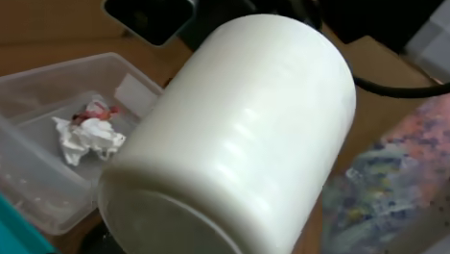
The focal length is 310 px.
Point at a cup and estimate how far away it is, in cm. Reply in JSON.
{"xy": [234, 149], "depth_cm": 8.4}
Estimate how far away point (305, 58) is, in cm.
10.6
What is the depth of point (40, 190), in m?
0.416
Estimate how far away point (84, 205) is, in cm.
44.1
